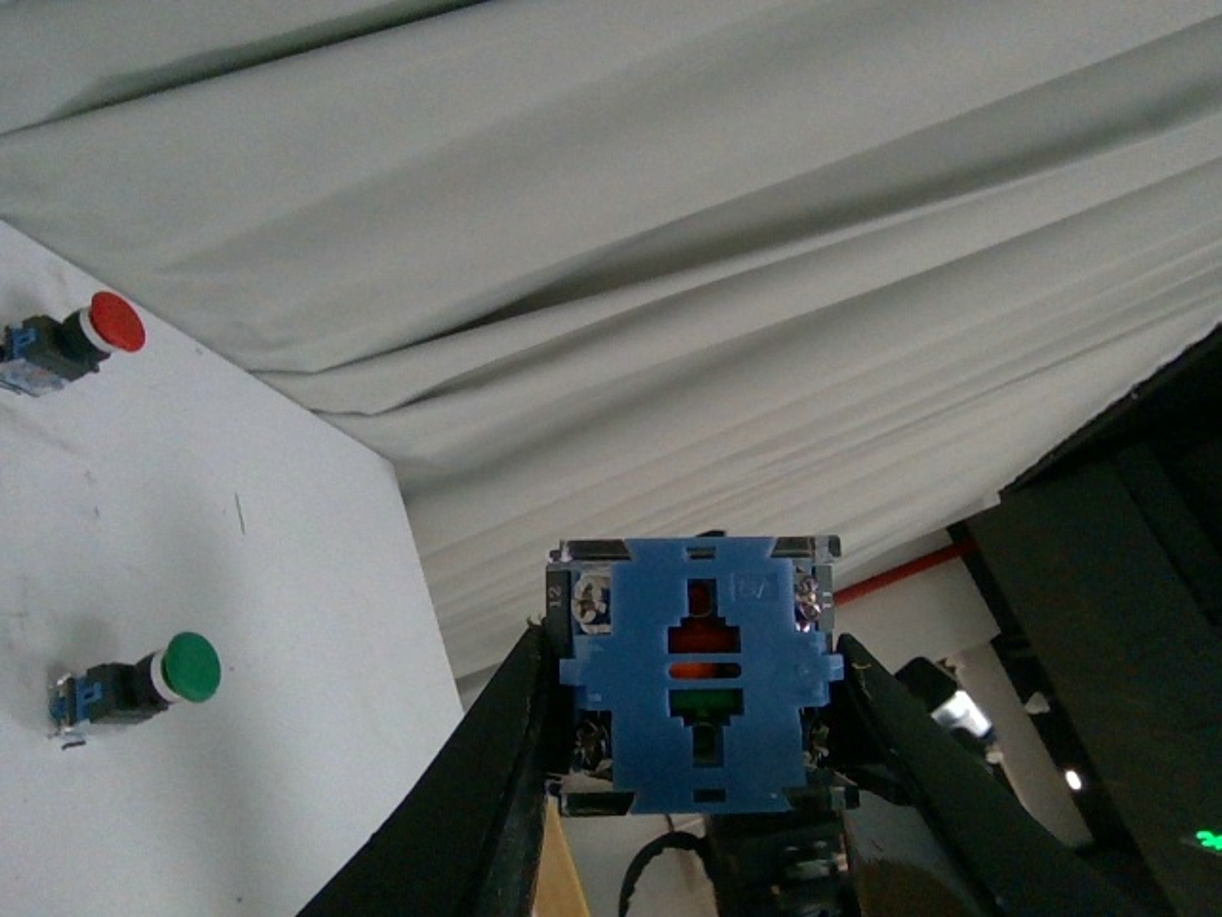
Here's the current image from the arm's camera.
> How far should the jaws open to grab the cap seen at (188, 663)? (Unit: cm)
3
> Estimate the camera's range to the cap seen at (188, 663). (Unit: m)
0.39
